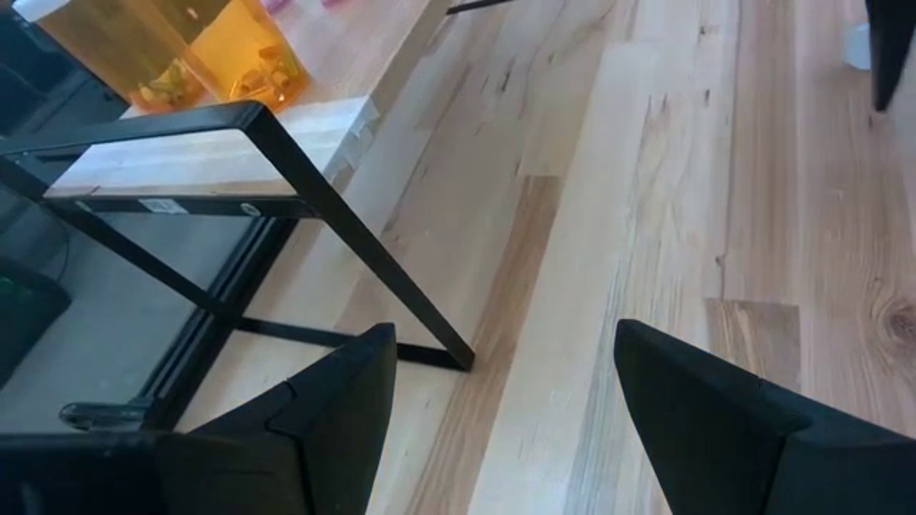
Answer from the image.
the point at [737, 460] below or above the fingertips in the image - below
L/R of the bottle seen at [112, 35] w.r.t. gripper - left
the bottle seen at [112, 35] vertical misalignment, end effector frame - up: 8.1 cm
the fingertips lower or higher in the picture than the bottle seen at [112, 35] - lower
